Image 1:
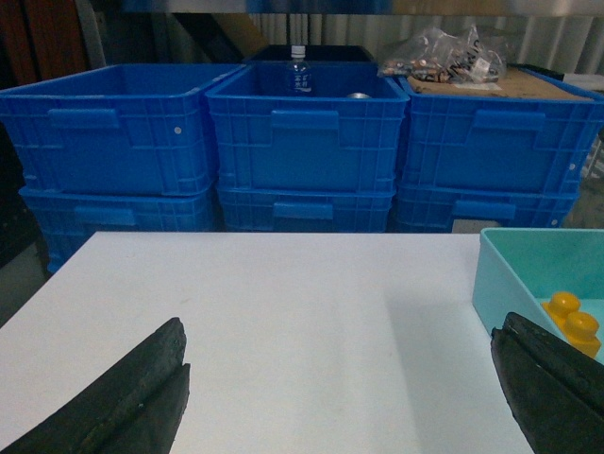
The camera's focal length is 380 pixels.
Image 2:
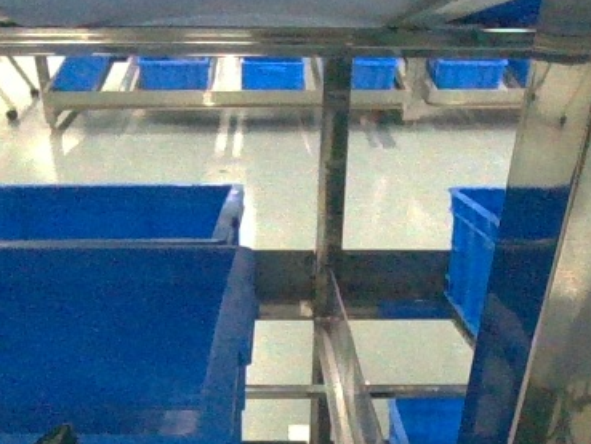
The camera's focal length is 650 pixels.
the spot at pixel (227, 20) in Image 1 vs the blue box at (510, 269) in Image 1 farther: spot at pixel (227, 20) in Image 1
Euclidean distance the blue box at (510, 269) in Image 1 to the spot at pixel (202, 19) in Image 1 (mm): 1315
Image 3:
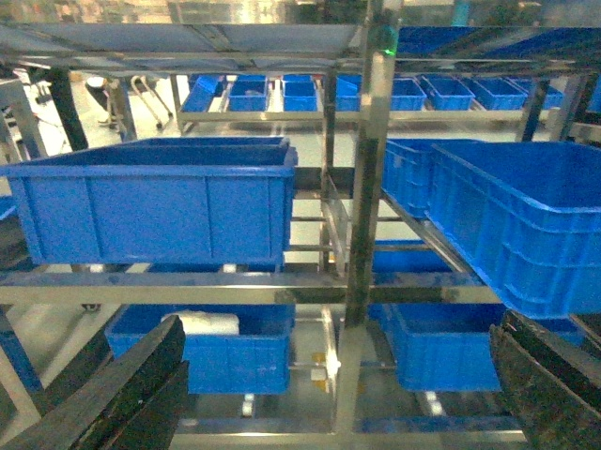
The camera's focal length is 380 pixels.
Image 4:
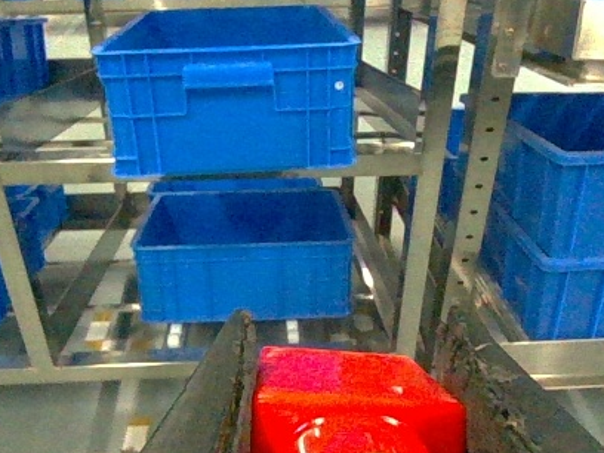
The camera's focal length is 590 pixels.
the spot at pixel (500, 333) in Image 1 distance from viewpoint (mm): 102
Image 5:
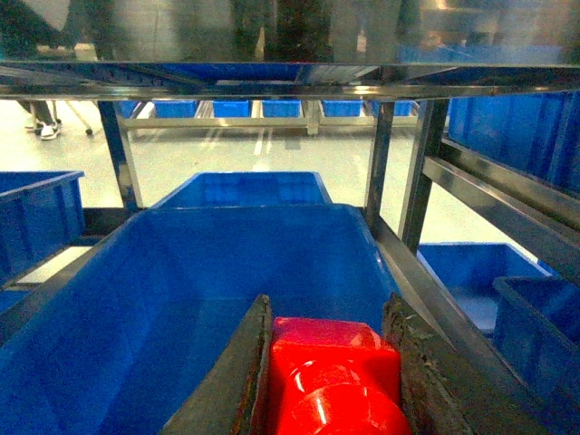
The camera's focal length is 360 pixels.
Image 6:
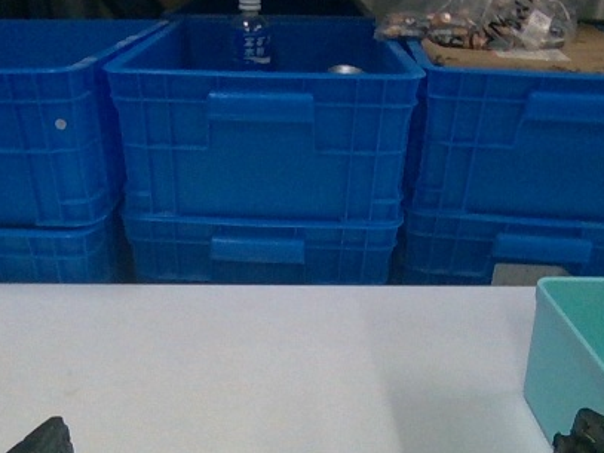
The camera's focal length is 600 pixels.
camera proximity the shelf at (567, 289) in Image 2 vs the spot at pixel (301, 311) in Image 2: shelf at (567, 289) in Image 2
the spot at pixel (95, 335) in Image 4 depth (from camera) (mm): 1526
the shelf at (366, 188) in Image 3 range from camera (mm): 532
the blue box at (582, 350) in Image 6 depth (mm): 377
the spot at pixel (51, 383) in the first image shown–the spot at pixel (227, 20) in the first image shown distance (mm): 1330
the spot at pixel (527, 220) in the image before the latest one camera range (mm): 532
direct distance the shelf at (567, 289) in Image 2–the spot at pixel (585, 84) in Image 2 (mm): 48
